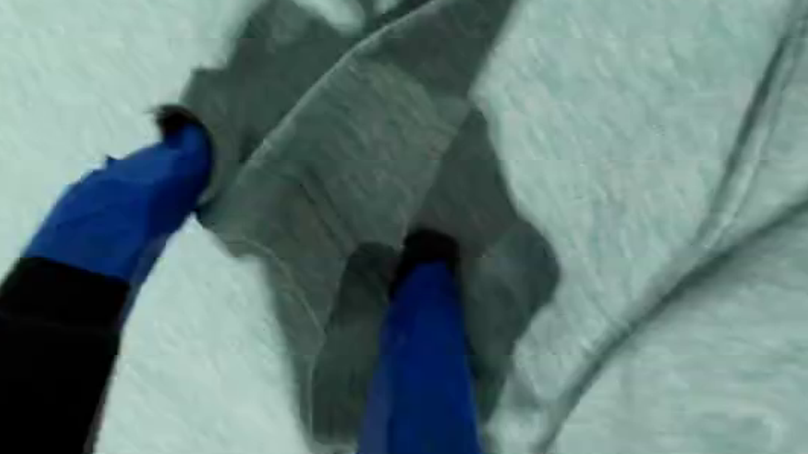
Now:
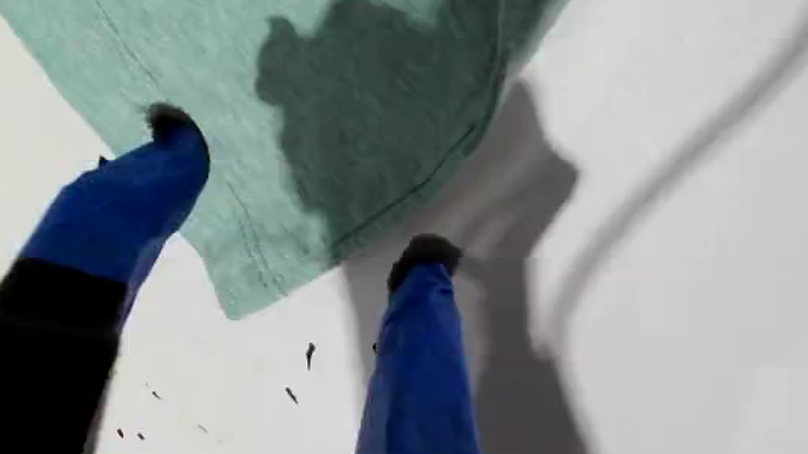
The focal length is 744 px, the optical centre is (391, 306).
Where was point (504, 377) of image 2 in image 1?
out of view
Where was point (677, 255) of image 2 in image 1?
out of view
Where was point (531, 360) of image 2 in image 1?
out of view
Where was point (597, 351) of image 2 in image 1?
out of view
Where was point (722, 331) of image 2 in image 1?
out of view
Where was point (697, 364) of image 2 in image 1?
out of view
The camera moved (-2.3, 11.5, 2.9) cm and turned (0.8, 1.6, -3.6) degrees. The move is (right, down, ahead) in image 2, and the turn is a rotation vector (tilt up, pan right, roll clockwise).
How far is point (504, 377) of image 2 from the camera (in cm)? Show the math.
Same point in image 1: out of view, so can't triangulate
Depth ~ 18.3 cm
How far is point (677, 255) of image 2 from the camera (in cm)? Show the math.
Same point in image 1: out of view, so can't triangulate
Depth ~ 15.6 cm
